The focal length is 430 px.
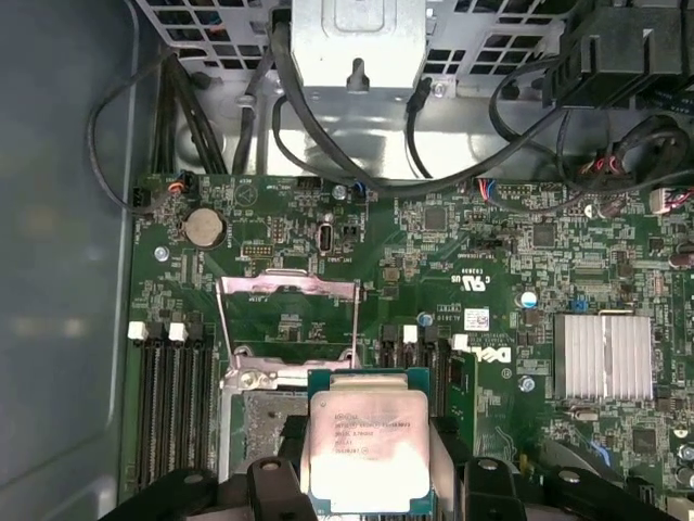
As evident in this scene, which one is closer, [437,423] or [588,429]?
[437,423]

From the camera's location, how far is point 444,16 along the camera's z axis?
0.193 meters

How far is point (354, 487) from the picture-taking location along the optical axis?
15.2 centimetres

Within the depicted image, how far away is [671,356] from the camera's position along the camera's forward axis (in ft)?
0.731

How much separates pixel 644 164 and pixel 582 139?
1.46 inches

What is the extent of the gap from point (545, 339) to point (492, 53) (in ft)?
0.494

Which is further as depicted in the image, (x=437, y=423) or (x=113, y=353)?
(x=113, y=353)

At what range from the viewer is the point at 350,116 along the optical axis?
0.249m

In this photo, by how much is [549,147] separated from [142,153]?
0.224 meters

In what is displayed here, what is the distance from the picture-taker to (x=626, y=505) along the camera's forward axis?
93 mm

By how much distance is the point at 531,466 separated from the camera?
0.662 ft

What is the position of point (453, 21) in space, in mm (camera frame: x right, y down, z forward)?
(50, -112, 195)

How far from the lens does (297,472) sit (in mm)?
117

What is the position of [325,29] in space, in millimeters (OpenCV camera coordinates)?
(-7, -84, 153)

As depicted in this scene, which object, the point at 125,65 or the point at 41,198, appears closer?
the point at 41,198

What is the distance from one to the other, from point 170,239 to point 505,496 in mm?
199

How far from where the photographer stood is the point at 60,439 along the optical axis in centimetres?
18.0

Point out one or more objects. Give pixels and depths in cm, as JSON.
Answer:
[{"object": "cpu cover", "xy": [244, 284], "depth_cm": 22.8}, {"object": "silver finned heatsink", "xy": [604, 357], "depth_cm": 21.2}]
